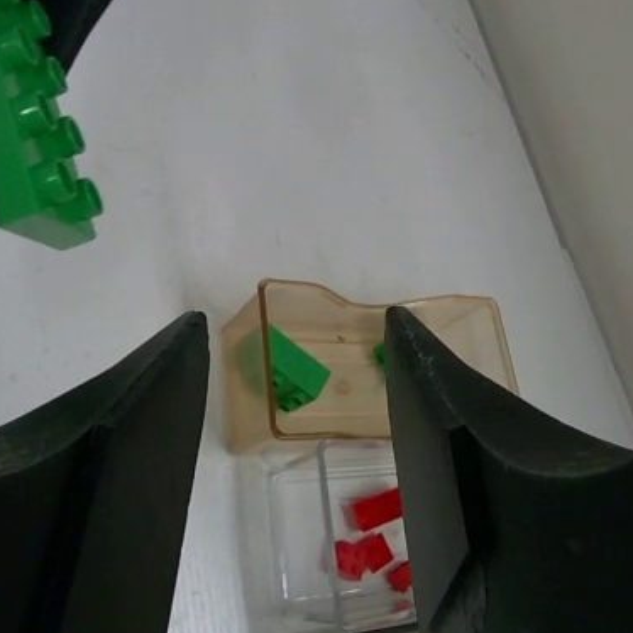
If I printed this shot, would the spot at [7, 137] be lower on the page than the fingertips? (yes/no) no
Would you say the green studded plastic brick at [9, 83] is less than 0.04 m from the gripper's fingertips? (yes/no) no
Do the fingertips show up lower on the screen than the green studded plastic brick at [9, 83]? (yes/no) yes
